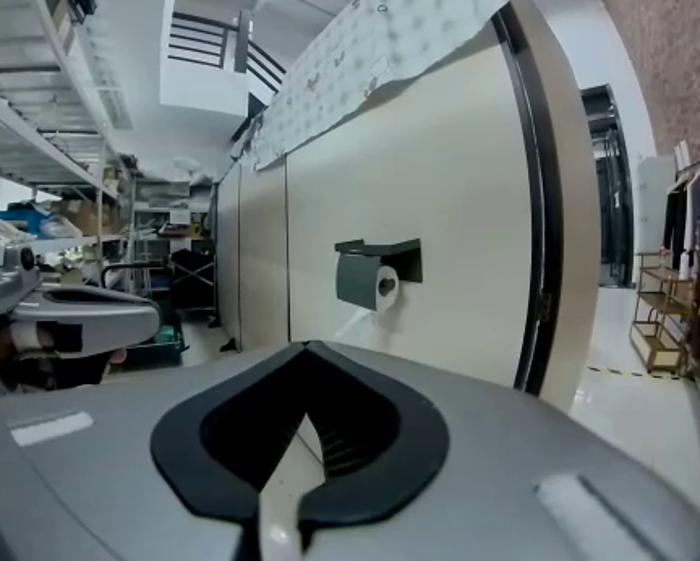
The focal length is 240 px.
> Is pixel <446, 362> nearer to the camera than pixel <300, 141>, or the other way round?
pixel <446, 362>
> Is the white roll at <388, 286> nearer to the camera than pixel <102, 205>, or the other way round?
white roll at <388, 286>
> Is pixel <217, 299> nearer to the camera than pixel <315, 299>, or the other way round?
pixel <315, 299>
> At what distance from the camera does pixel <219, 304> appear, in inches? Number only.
99.2
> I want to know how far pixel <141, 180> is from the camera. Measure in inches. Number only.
100.4
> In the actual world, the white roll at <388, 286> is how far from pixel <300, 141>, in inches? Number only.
26.4
